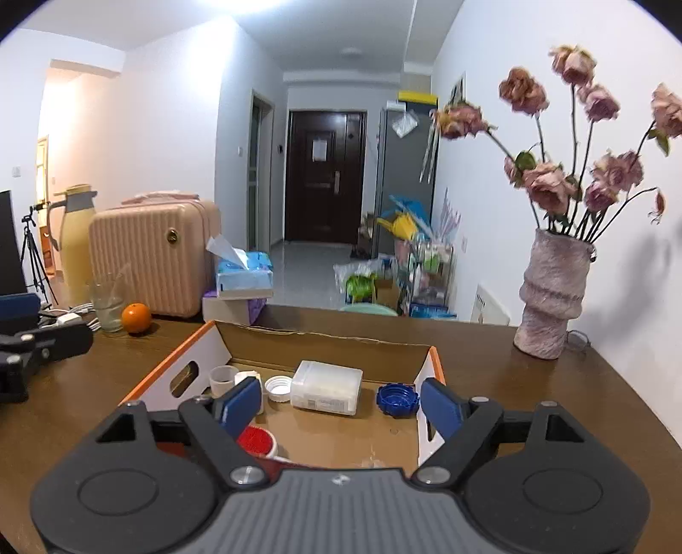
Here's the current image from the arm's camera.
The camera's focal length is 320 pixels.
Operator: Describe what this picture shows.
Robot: A robot gripper reaches toward an open cardboard box of small plastic items on a brown table, with a pink case, tissues and a vase of dried-looking roses around it and a hallway leading to a dark door behind.
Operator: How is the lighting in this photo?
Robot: The room is brightly lit, with a strong glow from the ceiling at the top.
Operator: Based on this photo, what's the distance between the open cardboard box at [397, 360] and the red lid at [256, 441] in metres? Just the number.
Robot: 0.221
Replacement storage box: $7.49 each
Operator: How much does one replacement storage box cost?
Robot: One replacement storage box costs $7.49.
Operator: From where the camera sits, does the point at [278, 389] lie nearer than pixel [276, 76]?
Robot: yes
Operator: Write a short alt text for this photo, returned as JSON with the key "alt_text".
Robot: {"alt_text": "A gripper in front of an open box on a brown table in a white-walled home"}
